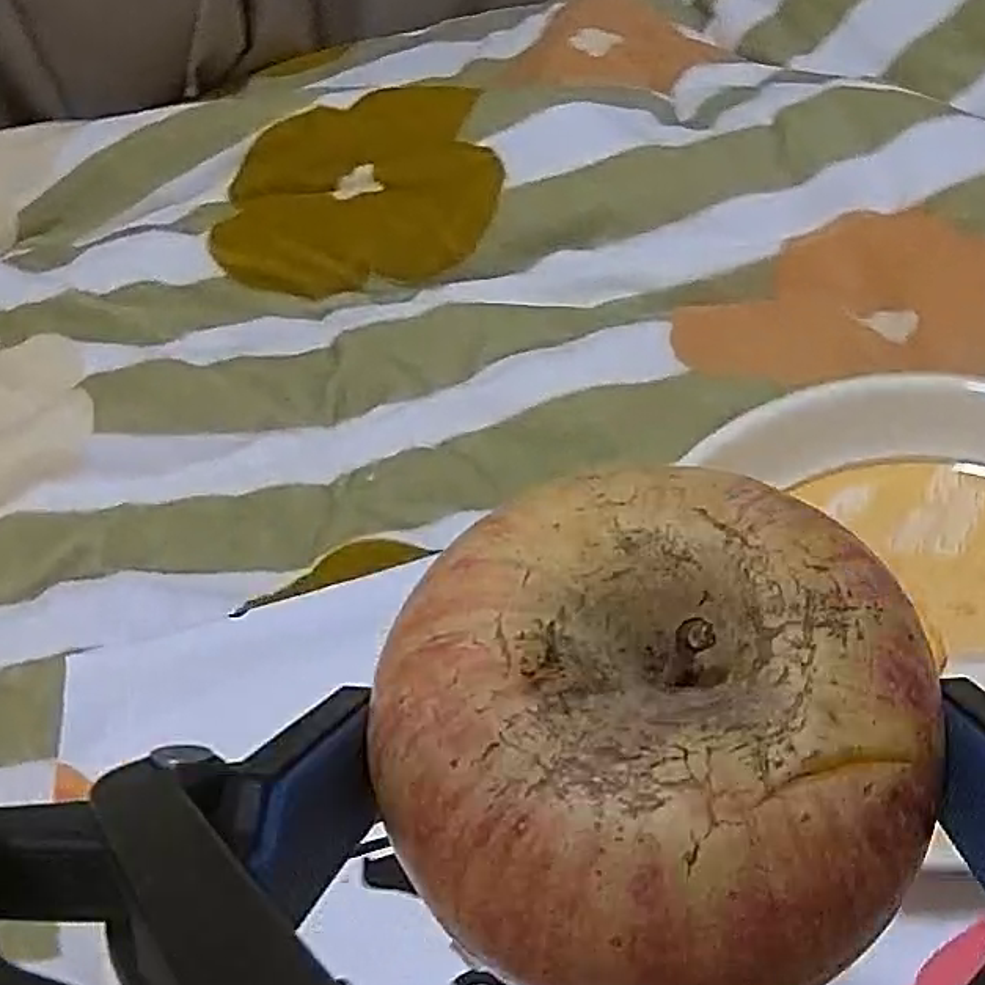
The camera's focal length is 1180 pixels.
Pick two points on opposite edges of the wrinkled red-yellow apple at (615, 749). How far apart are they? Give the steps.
Real span ≈ 6.2 cm
Edge pixels: (368, 749), (941, 749)
Apparent span = 941 - 368 = 573 px
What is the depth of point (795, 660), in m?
0.120
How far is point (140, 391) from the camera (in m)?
0.785
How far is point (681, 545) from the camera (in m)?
0.131
